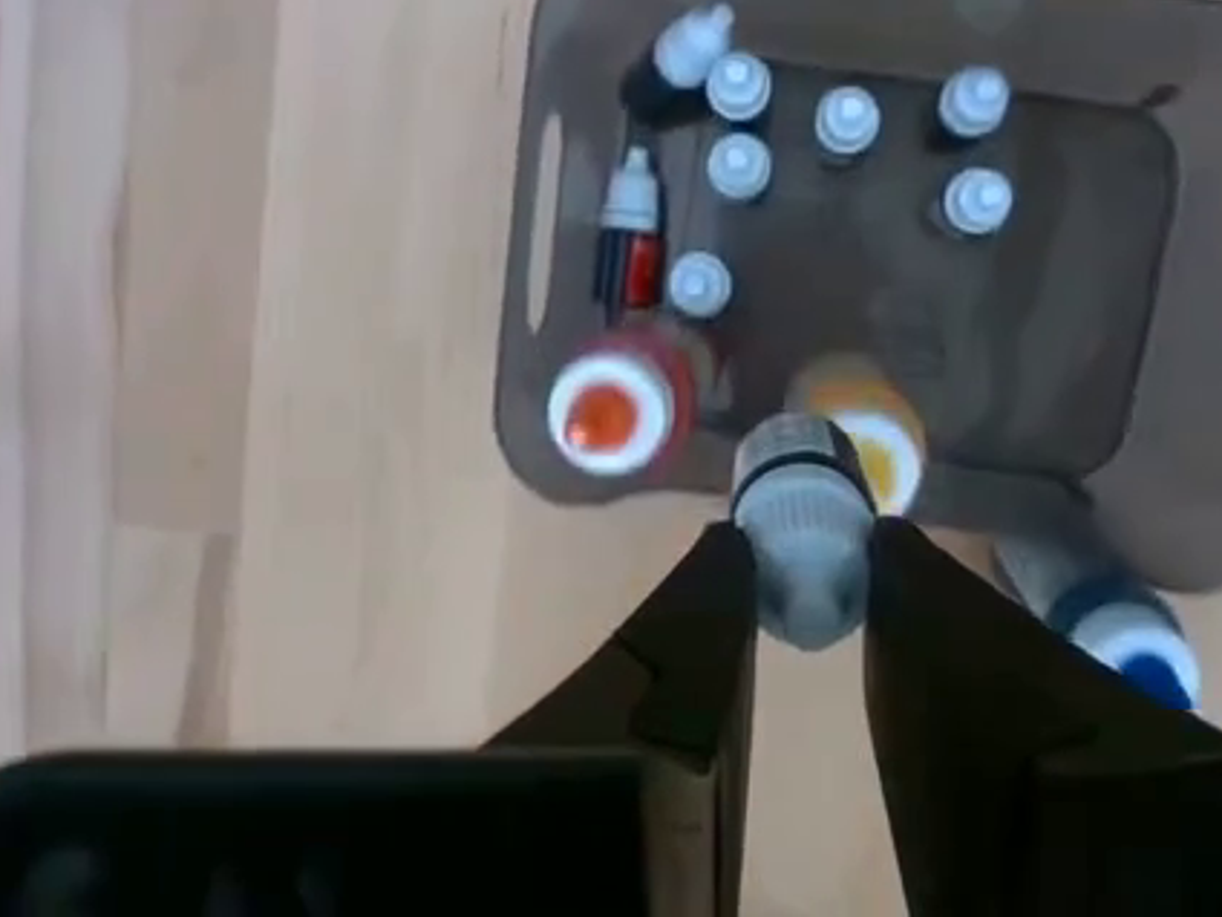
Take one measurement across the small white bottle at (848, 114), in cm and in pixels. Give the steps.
Real size ≈ 1.9 cm
Endpoints: (848, 87), (848, 160)
Apparent size = 160 - 87 = 73 px
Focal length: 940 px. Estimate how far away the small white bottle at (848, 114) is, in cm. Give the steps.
Depth = focal length × real size / apparent size = 940 × 1.9 / 73 = 24.5 cm
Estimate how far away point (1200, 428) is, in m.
0.306
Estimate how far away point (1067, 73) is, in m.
0.291
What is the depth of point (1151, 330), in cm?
30.1
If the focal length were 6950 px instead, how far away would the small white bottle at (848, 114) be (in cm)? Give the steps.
Depth = focal length × real size / apparent size = 6950 × 1.9 / 73 = 180.9 cm
